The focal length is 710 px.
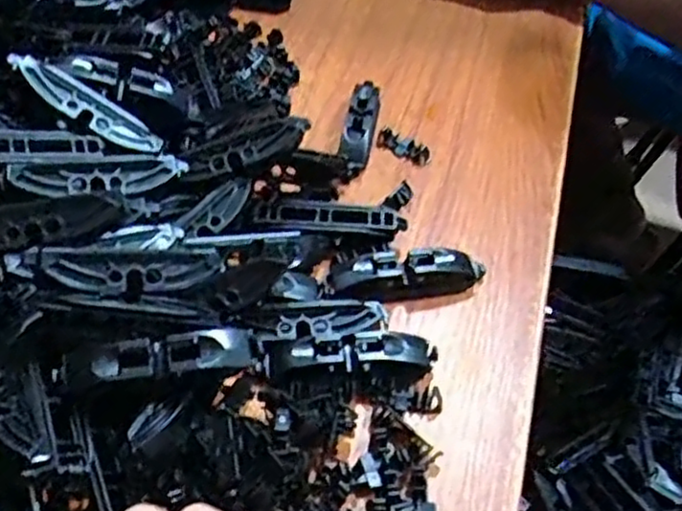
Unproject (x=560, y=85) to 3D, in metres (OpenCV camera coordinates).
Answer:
(0.148, -0.115, 0.483)

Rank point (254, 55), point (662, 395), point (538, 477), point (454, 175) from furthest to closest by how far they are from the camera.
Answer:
point (662, 395)
point (538, 477)
point (254, 55)
point (454, 175)

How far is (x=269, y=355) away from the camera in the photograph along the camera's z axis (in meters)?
0.32

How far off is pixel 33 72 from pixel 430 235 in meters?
0.22

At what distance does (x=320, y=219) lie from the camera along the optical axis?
0.38m

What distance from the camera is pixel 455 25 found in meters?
0.53

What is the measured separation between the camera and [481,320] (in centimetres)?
35.5

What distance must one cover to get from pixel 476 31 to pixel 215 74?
19.8 centimetres

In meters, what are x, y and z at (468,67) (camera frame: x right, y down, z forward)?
(0.088, -0.129, 0.489)

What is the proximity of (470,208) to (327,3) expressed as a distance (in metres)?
0.24

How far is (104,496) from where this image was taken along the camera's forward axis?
0.869 ft

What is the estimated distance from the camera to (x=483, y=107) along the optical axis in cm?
46.6

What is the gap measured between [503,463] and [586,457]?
37.1 centimetres

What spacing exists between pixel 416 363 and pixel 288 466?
8.2 cm

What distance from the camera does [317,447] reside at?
0.30 meters

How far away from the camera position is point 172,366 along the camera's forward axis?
281mm

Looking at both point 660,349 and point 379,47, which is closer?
point 379,47

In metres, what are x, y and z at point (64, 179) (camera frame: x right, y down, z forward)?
(-0.126, -0.035, 0.322)

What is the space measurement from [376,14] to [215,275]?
0.30 metres

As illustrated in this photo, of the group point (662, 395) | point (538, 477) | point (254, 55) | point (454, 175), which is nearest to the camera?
point (454, 175)

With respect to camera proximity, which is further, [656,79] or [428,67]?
[656,79]

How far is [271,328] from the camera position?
1.080ft

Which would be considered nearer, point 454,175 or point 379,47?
point 454,175
